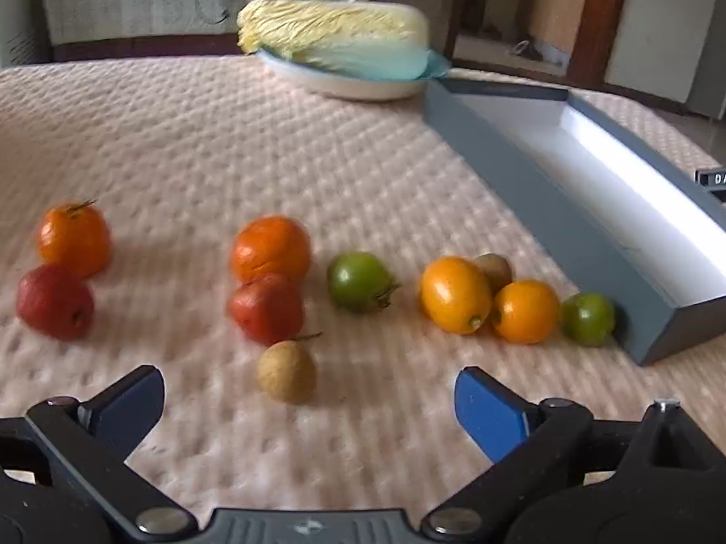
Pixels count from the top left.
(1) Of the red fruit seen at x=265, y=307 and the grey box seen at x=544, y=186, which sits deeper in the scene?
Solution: grey box
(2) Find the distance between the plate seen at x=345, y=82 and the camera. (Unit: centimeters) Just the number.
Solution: 43
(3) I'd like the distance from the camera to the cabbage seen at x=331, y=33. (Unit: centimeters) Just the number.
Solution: 46
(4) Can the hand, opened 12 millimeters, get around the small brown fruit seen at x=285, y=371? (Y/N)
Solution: N
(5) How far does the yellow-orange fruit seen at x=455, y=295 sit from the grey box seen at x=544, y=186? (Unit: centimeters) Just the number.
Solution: 13
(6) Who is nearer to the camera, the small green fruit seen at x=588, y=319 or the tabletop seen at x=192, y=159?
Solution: small green fruit
